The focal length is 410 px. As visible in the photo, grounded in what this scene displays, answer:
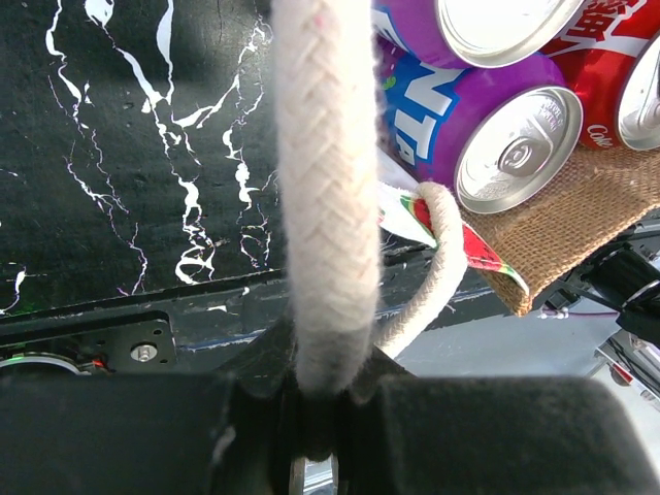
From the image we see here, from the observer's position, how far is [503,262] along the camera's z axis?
16.0 centimetres

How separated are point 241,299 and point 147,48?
199 mm

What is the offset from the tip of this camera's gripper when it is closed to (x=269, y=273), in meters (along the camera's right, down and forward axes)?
(-0.041, 0.000, 0.176)

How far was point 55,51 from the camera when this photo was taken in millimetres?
178

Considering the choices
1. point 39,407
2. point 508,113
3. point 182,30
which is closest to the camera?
point 39,407

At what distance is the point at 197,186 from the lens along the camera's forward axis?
248 mm

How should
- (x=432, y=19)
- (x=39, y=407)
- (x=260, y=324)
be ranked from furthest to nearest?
(x=260, y=324) → (x=432, y=19) → (x=39, y=407)

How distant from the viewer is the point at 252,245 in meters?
0.295

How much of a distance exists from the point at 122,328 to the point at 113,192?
0.124 meters

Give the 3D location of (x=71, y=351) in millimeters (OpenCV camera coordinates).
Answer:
(-186, 75, 296)

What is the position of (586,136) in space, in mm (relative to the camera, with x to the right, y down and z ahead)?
(112, -48, 170)

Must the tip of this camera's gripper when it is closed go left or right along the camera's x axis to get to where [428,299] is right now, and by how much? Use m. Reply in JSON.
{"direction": "right", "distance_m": 0.034}

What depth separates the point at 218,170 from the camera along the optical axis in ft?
0.805

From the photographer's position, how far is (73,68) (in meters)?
0.185

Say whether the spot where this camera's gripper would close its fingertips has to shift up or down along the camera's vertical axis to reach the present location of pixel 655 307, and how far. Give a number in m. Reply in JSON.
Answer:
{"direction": "down", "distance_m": 0.043}

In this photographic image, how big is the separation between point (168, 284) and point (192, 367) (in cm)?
11.2

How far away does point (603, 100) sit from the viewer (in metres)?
0.153

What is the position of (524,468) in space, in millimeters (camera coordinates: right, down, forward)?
(15, 16, 29)

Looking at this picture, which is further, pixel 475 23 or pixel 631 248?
pixel 631 248

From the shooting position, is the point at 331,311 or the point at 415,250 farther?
the point at 415,250

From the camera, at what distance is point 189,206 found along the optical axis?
25.6cm

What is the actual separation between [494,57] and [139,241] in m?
0.226

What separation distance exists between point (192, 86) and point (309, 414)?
0.616 ft

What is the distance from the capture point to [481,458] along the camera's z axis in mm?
30

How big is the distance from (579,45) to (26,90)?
0.238 metres

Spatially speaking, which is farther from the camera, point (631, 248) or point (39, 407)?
point (631, 248)

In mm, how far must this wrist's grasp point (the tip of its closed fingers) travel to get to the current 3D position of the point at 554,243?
94
